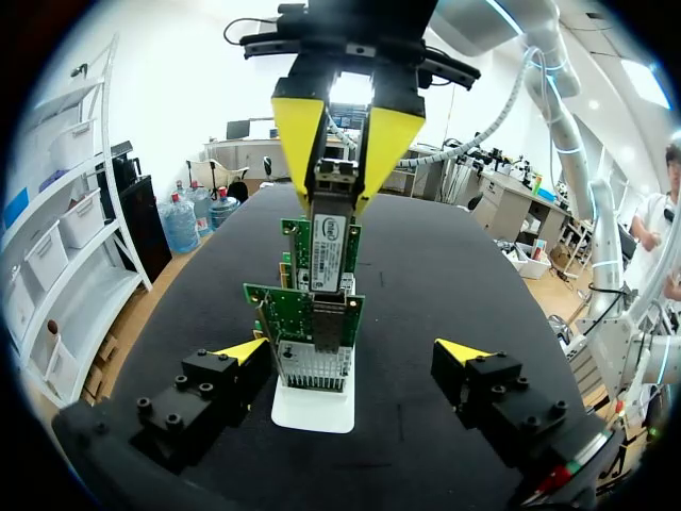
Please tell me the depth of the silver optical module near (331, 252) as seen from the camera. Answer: 9.4 centimetres, roughly.
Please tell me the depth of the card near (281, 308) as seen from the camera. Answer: 11.7 centimetres, roughly.
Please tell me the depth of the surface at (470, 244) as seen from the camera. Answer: 49.5 centimetres, roughly.
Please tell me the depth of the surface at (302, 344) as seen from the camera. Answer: 13.1 centimetres, roughly.
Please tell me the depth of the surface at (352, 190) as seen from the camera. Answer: 8.3 centimetres, roughly.
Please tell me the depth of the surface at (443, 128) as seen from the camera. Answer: 238.0 centimetres, roughly.
